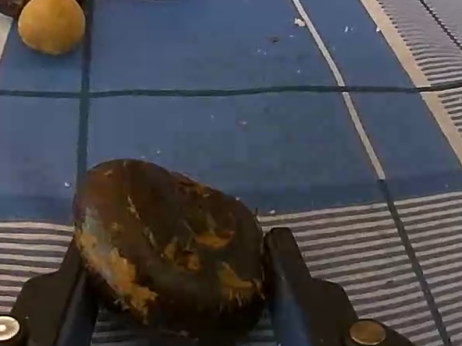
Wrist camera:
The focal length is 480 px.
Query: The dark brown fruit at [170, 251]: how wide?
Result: around 0.044 m
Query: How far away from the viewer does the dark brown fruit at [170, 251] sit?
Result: around 0.093 m
